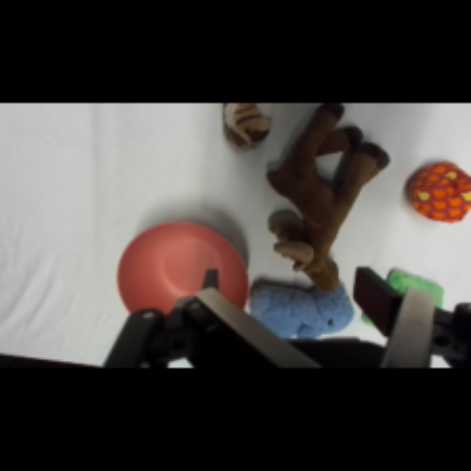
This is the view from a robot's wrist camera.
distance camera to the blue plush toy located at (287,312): 350 millimeters
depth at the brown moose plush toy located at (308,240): 325 millimeters
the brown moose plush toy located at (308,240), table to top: 69 millimeters
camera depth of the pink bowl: 379 millimeters
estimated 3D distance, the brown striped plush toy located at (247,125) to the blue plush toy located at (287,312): 244 millimeters
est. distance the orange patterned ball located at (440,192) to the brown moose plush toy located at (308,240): 159 millimeters
